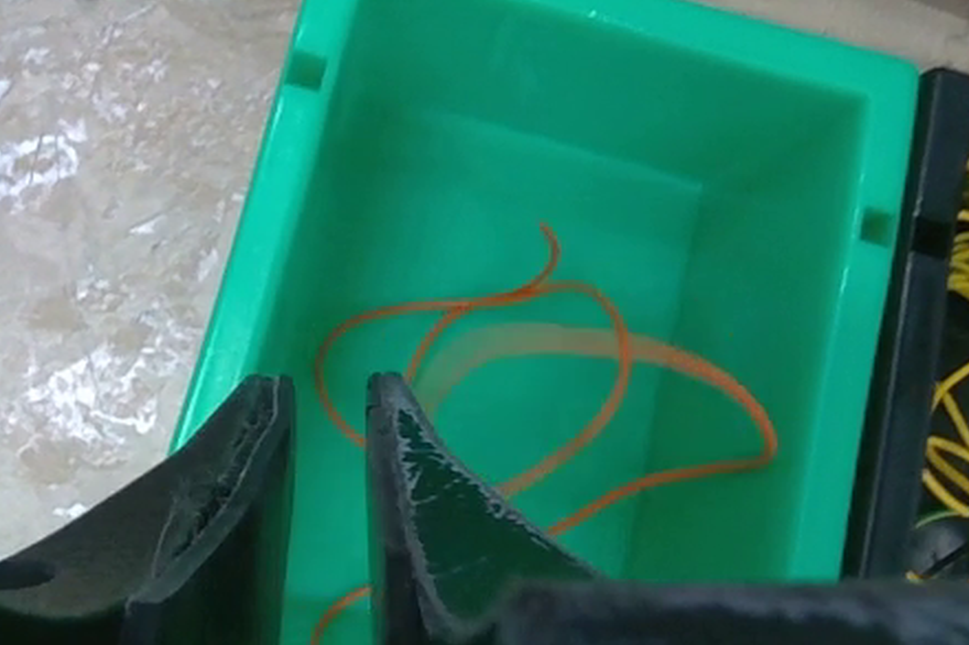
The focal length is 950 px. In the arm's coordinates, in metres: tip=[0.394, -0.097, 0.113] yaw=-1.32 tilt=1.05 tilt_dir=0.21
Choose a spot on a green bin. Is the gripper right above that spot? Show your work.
Green bin: pixel (516, 95)
Where the gripper would land: (319, 413)
Offset right in the image ≈ 0.046 m
Offset up in the image ≈ 0.075 m
Image right, in the arm's axes = (cos(yaw), sin(yaw)) = (cos(-1.32), sin(-1.32)) = (0.248, -0.969)
Image up, in the arm's axes = (-sin(yaw), cos(yaw)) = (0.969, 0.248)
Move = offset right · image right + offset up · image up = 0.046 · (0.248, -0.969) + 0.075 · (0.969, 0.248) = (0.084, -0.026) m
Goal = tip + move = (0.394, -0.097) + (0.084, -0.026) = (0.478, -0.123) m
Distance to move = √(0.084² + (-0.026)²) = 0.088 m
Lined up (within 0.02 m)? 0.088 ≥ 0.02, so no
